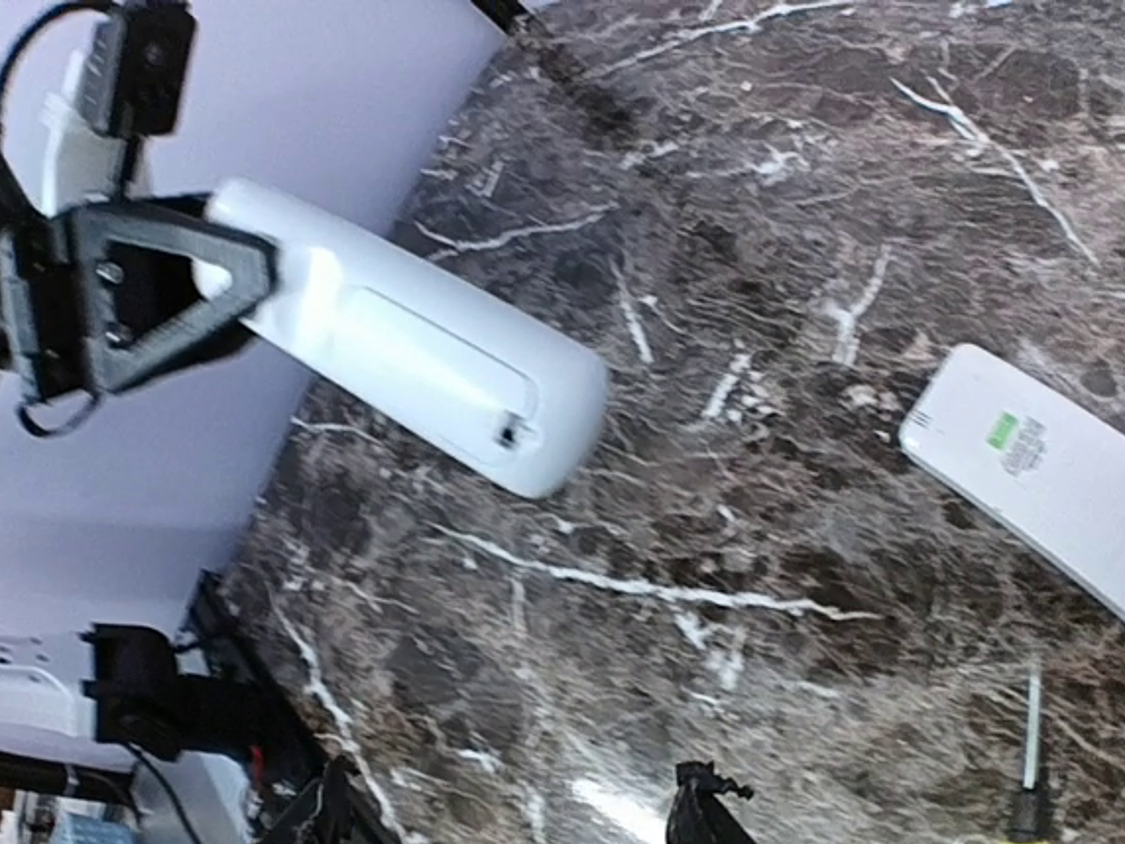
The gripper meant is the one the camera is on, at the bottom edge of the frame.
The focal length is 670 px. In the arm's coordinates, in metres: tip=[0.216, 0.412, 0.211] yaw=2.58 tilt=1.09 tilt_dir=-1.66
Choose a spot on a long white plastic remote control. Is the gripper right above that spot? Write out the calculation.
Long white plastic remote control: at (1045, 467)
Where the gripper would land: (835, 773)
Error right in the image ~ 0.106 m
Error up in the image ~ 0.094 m
Image right, in the arm's axes = (cos(yaw), sin(yaw)) = (cos(2.58), sin(2.58)) = (-0.846, 0.533)
Image up, in the arm's axes = (-sin(yaw), cos(yaw)) = (-0.533, -0.846)
Move = error right * image right + error up * image up = 0.106 * (-0.846, 0.533) + 0.094 * (-0.533, -0.846) = (-0.140, -0.023) m
New position = tip + move = (0.216, 0.412) + (-0.140, -0.023) = (0.076, 0.389) m
Distance to move = sqrt((-0.140)**2 + (-0.023)**2) = 0.142 m
Lined up (within 0.02 m)? 0.142 >= 0.02, so no
